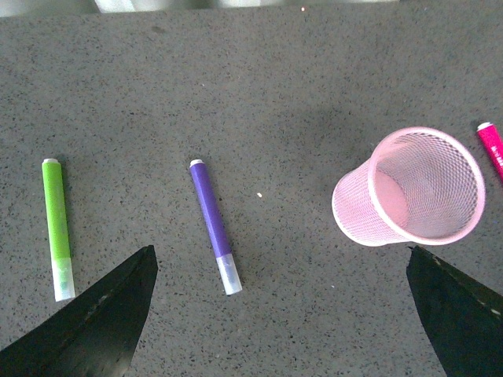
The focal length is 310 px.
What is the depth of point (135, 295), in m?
0.08
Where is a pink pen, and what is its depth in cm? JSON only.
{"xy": [488, 133], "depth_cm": 35.5}
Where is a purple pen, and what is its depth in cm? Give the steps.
Pixel: (229, 275)
Edges: (195, 159), (234, 292)
Size in pixels = √((234 - 195)² + (292 - 159)²) = 139 px
Physical size ≈ 13.1 cm
Depth = focal length · physical size / size in pixels = 310 · 13.1 / 139 = 29.2 cm
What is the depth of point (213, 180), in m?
0.32
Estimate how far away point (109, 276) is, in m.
0.08
